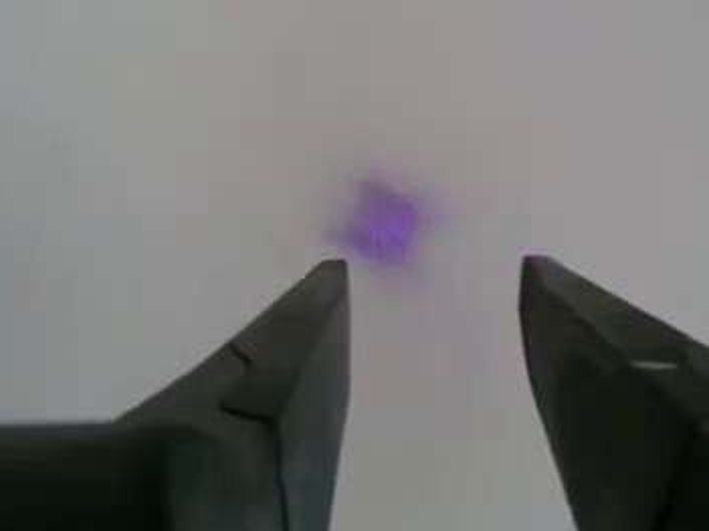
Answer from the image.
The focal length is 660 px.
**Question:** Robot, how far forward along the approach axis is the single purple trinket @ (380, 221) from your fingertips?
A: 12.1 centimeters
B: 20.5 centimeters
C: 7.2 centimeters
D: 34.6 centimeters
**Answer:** C

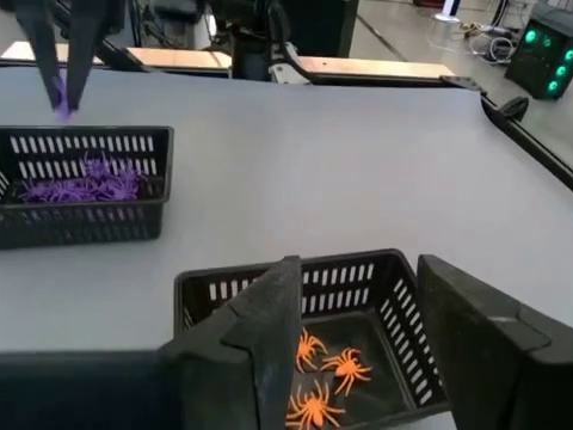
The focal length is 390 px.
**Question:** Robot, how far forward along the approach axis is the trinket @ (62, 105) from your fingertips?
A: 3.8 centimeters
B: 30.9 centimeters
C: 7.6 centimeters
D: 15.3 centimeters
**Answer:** D

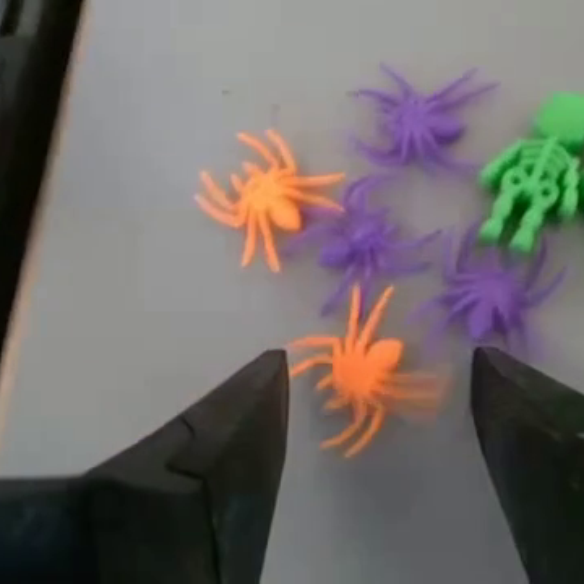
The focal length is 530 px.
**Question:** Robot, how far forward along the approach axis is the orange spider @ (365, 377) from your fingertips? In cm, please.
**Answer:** 0.6 centimeters

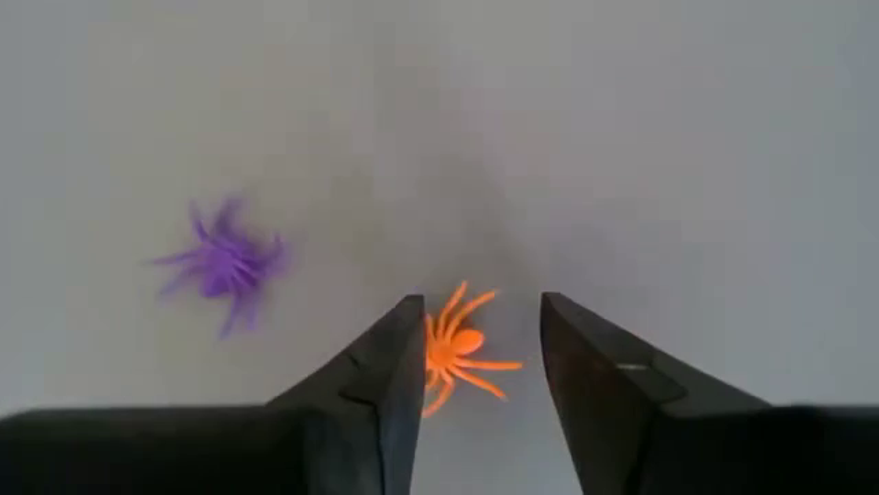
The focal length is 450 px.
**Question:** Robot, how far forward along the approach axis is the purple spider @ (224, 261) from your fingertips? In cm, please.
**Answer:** 1.1 centimeters

